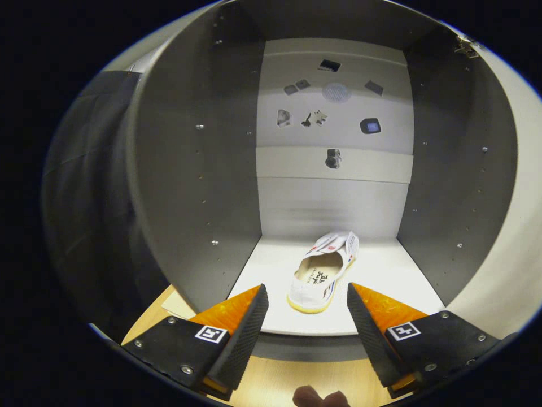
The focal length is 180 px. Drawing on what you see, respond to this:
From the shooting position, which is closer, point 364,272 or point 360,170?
point 364,272

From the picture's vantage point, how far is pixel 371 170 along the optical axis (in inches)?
12.17

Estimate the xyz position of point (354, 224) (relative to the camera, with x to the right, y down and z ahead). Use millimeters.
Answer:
(173, 51, 356)

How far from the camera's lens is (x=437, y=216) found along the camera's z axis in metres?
0.202

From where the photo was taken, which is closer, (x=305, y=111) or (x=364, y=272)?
(x=364, y=272)

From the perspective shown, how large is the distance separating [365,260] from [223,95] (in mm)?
381

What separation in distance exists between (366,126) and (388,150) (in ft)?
0.227

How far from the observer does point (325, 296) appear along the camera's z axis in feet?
0.640

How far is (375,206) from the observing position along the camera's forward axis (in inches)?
13.04

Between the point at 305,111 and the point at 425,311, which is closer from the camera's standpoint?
the point at 425,311

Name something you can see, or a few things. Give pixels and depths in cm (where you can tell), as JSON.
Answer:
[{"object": "open shoe cabinet", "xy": [393, 271], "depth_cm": 24.5}, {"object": "back panel", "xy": [334, 113], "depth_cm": 29.6}, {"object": "white canvas shoe", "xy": [322, 272]}, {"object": "wooden floor", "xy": [292, 384]}]

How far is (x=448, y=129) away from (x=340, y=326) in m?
0.356

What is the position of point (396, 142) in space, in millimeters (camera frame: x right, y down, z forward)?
(235, -142, 280)

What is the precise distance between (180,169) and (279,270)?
23.3cm

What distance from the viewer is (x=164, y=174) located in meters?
0.138

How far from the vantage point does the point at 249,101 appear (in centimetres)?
28.1

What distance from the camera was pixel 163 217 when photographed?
14.0cm

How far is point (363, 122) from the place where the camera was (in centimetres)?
28.8
